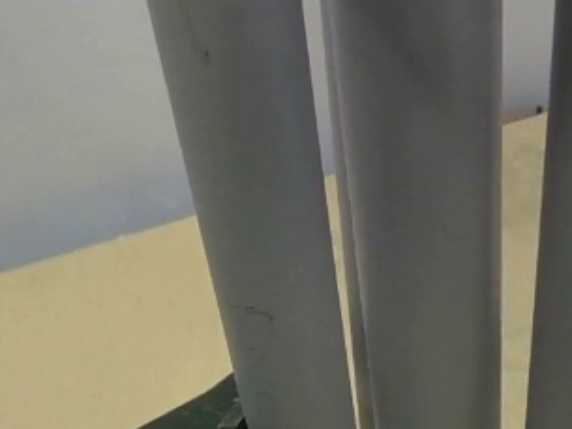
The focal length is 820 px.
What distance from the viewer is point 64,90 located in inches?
20.52

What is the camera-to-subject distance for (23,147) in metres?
0.533

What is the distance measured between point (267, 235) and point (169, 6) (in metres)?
0.023

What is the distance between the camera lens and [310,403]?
3.66 inches

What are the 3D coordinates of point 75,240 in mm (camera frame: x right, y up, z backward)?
(-133, -16, -575)

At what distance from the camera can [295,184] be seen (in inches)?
3.06

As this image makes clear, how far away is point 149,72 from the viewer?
1.730ft

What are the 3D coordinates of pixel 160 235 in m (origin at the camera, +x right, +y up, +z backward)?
(-0.075, -0.012, -0.541)

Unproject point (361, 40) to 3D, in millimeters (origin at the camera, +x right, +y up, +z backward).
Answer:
(7, 16, -75)

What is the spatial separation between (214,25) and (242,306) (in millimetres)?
31

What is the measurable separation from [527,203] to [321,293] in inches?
17.59

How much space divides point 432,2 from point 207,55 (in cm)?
2.0

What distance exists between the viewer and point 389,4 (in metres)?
0.072

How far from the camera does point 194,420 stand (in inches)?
4.04

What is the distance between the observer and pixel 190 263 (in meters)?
0.513

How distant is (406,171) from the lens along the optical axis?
0.080 meters

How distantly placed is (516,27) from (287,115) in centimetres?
54.5
